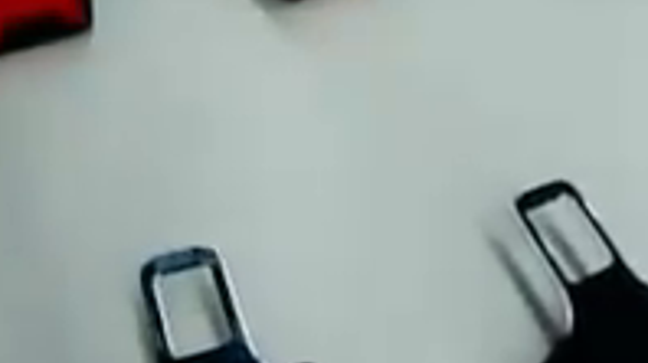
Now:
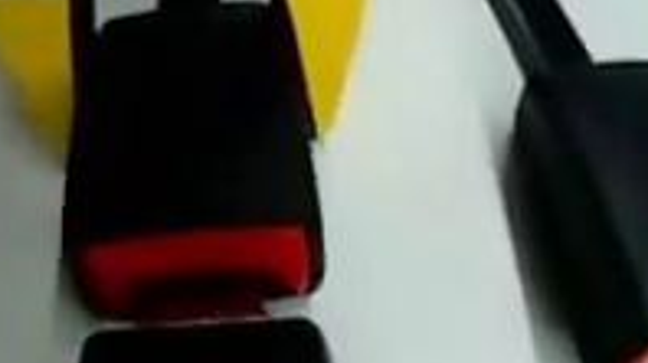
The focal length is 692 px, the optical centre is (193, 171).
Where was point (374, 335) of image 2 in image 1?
[158, 21]
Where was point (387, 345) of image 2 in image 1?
[167, 23]
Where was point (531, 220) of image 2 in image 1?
out of view
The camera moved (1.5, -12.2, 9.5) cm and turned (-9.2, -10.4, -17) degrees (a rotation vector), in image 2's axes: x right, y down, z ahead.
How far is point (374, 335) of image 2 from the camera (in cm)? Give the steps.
Match in image 1: (158, 21)
Lens distortion: too large to triangulate
Depth by eye ≈ 13.7 cm
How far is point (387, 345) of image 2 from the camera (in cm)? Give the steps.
Match in image 1: (167, 23)
Lens distortion: too large to triangulate
Depth by eye ≈ 13.6 cm
